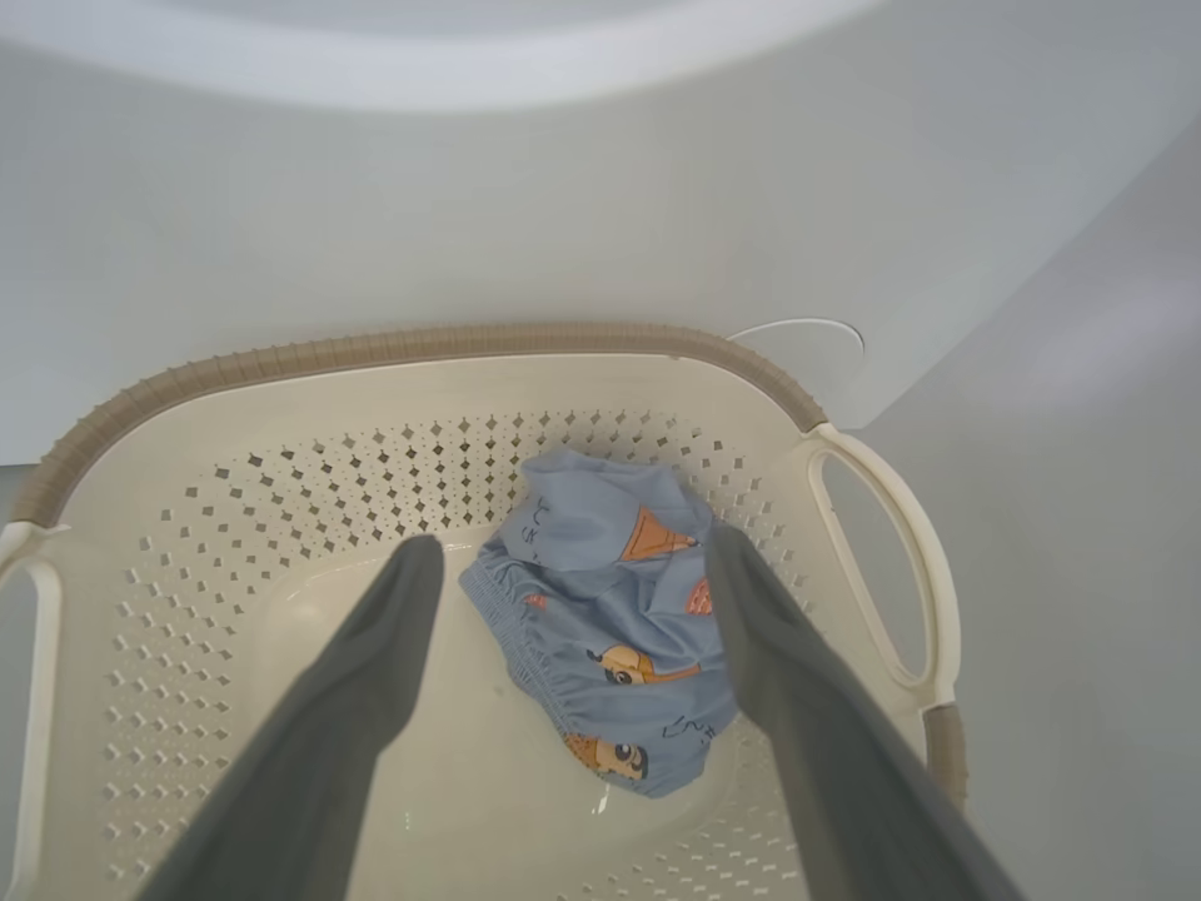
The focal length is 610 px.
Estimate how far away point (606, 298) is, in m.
0.27
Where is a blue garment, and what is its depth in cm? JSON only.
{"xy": [583, 580], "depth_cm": 27.4}
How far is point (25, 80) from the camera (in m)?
0.16
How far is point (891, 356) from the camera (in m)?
0.35
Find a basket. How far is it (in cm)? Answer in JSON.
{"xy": [217, 511], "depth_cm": 26.9}
